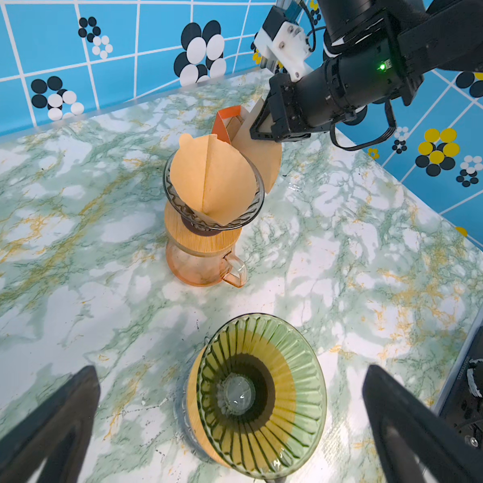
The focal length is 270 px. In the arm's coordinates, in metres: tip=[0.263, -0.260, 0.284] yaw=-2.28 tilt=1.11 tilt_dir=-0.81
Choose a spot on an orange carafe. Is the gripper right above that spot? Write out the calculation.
Orange carafe: pixel (203, 267)
Where the gripper would land: (193, 406)
Error right in the image ≈ 0.016 m
Error up in the image ≈ 0.158 m
Image right, in the arm's axes = (cos(yaw), sin(yaw)) = (cos(-2.28), sin(-2.28)) = (-0.651, -0.759)
Image up, in the arm's axes = (-sin(yaw), cos(yaw)) = (0.759, -0.651)
Move = error right × image right + error up × image up = 0.016 × (-0.651, -0.759) + 0.158 × (0.759, -0.651) = (0.110, -0.115) m
Goal = tip + move = (0.263, -0.260) + (0.110, -0.115) = (0.373, -0.375) m
Distance to move = √(0.110² + (-0.115)²) = 0.159 m
Lined up (within 0.02 m)? 0.159 ≥ 0.02, so no
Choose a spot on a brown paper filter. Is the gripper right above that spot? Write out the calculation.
Brown paper filter: pixel (211, 179)
Where the gripper would land: (193, 406)
Error right in the image ≈ 0.009 m
Error up in the image ≈ 0.220 m
Image right, in the arm's axes = (cos(yaw), sin(yaw)) = (cos(-2.28), sin(-2.28)) = (-0.651, -0.759)
Image up, in the arm's axes = (-sin(yaw), cos(yaw)) = (0.759, -0.651)
Move = error right × image right + error up × image up = 0.009 × (-0.651, -0.759) + 0.220 × (0.759, -0.651) = (0.161, -0.150) m
Goal = tip + move = (0.263, -0.260) + (0.161, -0.150) = (0.424, -0.410) m
Distance to move = √(0.161² + (-0.150)²) = 0.220 m
Lined up (within 0.02 m)? 0.220 ≥ 0.02, so no
